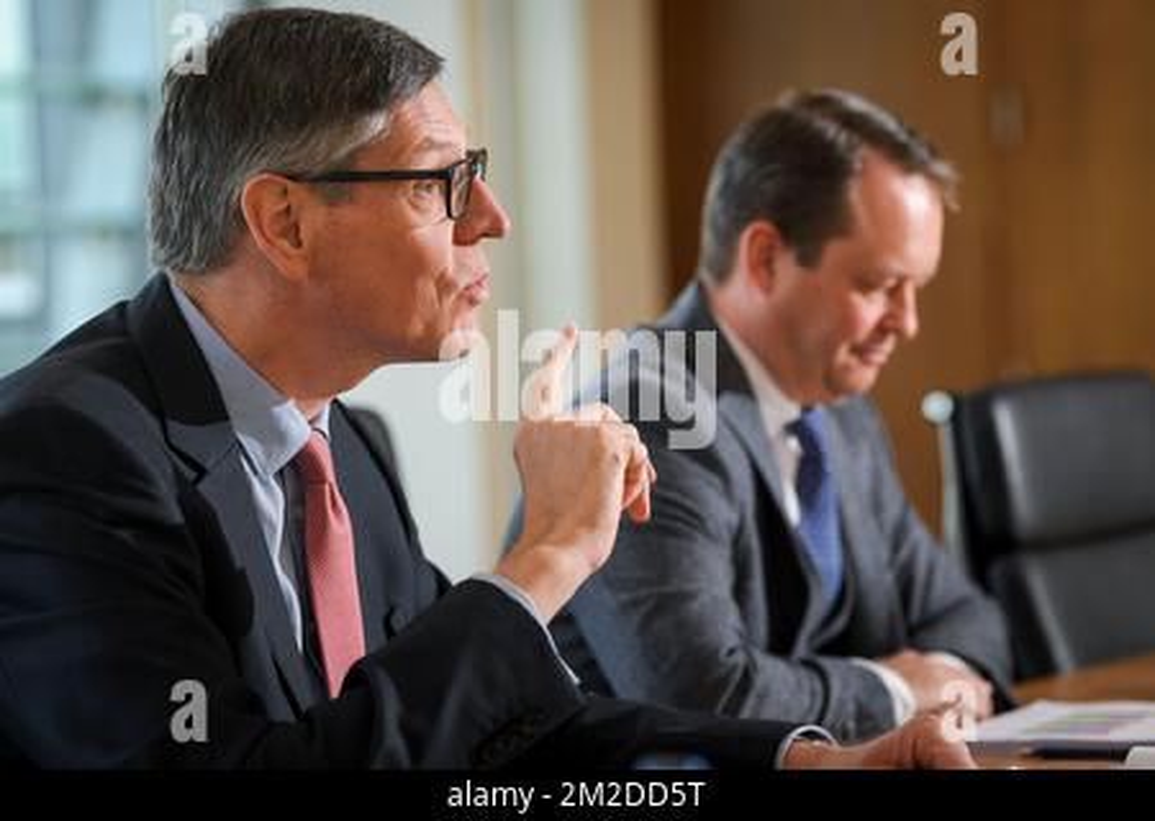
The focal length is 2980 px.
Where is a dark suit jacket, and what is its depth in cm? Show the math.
Pixel: (755, 570)
Opposite edges: (601, 396), (1002, 678)
Size in pixels = √((1002 - 601)² + (678 - 396)²) = 490 px
Physical size ≈ 44.8 cm
Distance = focal length · physical size / size in pixels = 2980 · 44.8 / 490 = 272.5 cm
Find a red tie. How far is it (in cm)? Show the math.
Pixel: (329, 563)
Opposite edges: (314, 432), (340, 691)
Size in pixels = √((340 - 314)² + (691 - 432)²) = 260 px
Physical size ≈ 19.2 cm
Distance = focal length · physical size / size in pixels = 2980 · 19.2 / 260 = 220.1 cm
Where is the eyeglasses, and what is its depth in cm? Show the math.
Pixel: (447, 175)
Opposite edges: (288, 178), (483, 178)
Size in pixels = 483 - 288 = 195 px
Physical size ≈ 13.8 cm
Distance = focal length · physical size / size in pixels = 2980 · 13.8 / 195 = 210.9 cm
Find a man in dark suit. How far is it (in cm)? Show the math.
Pixel: (791, 452)
Opposite edges: (771, 714), (817, 93)
Size in pixels = √((817 - 771)² + (714 - 93)²) = 623 px
Physical size ≈ 60.1 cm
Distance = focal length · physical size / size in pixels = 2980 · 60.1 / 623 = 287.5 cm
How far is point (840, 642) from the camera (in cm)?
296.2
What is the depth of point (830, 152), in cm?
288.0
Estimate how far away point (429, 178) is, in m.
2.099
